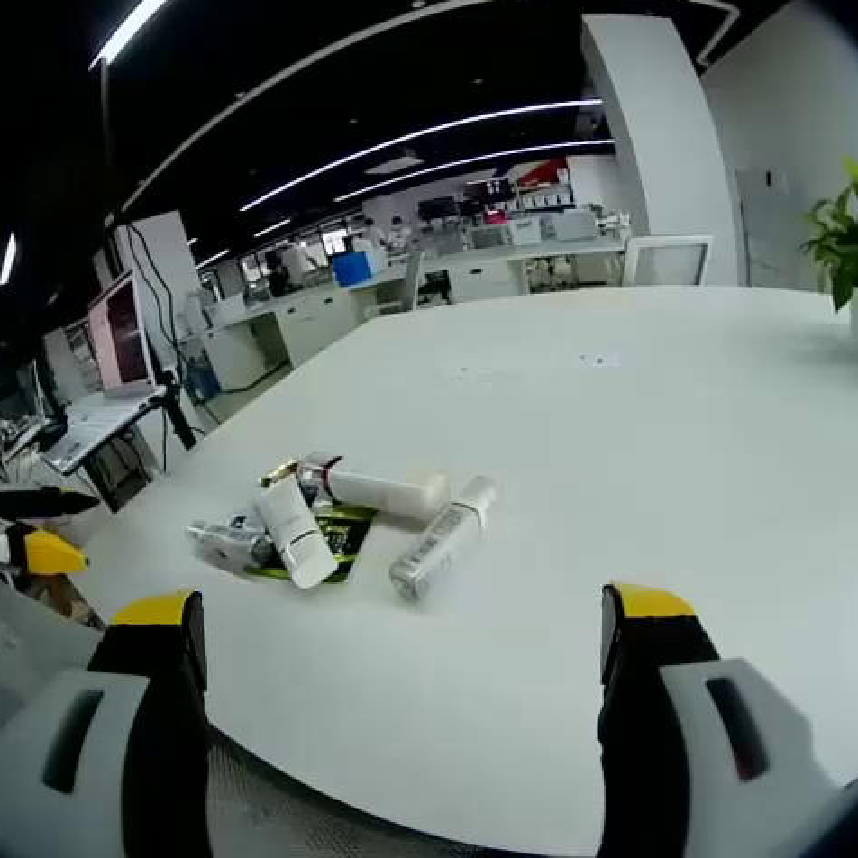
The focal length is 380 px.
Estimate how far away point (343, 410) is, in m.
0.638
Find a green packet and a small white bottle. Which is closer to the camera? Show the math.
Green packet: at (343, 523), depth ≈ 36.6 cm
Small white bottle: at (455, 529), depth ≈ 28.5 cm
Depths: 28.5 < 36.6
Closer: small white bottle
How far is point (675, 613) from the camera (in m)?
0.073
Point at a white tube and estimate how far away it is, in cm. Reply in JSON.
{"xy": [291, 525], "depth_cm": 33.2}
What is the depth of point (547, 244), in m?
2.531
